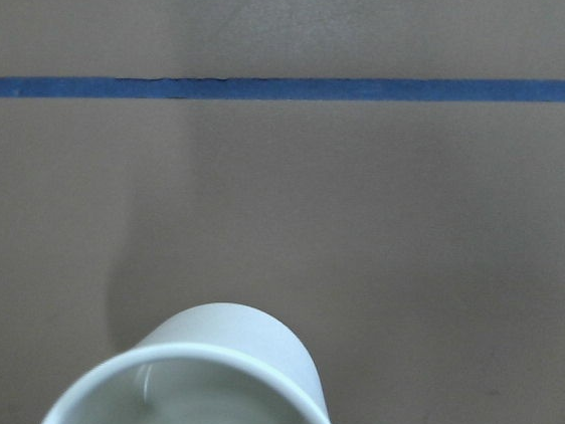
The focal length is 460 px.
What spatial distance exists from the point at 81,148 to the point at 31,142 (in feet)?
0.080

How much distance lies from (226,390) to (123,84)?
151 mm

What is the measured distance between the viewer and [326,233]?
0.217 metres

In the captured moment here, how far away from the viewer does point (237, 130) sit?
21.7 cm

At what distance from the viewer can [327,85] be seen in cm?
21.6

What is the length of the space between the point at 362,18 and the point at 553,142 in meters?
0.105

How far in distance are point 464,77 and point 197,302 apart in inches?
6.39

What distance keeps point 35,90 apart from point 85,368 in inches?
5.28

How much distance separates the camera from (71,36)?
216 millimetres

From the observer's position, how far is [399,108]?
0.710 feet

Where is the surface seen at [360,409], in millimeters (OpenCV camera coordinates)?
(36, 92, 217)

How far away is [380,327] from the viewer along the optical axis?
8.55 inches

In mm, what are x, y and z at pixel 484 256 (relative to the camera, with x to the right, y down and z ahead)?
(93, 21, 217)

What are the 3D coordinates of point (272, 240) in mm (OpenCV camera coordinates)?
(-5, 13, 217)

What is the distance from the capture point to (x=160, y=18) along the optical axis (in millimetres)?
217

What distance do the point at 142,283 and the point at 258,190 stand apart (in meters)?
0.071

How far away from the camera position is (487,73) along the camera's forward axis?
216 mm

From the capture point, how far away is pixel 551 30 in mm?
217
